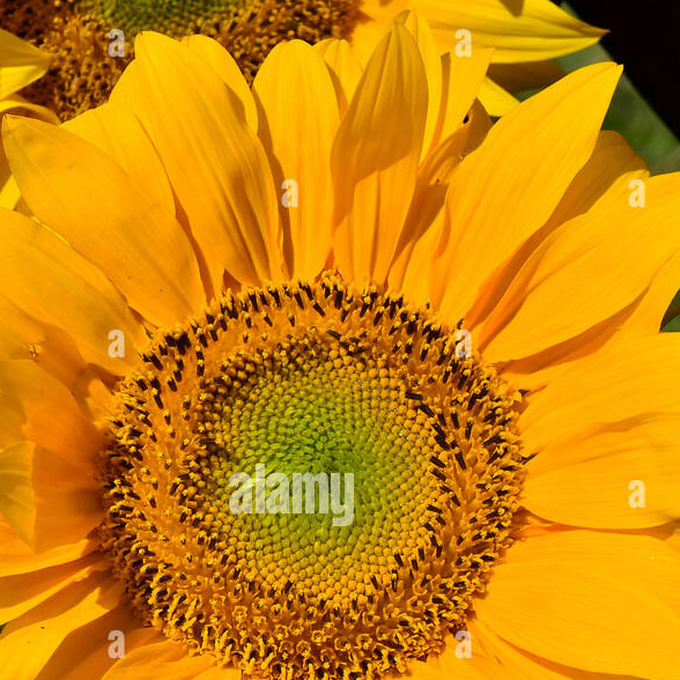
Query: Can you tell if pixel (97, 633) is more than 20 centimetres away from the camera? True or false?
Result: True.
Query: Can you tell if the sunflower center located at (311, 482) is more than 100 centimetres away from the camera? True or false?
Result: False.
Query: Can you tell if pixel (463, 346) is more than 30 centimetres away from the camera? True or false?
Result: True.
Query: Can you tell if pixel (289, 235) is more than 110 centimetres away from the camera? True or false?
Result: False.
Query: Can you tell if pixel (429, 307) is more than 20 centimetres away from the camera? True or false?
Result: True.
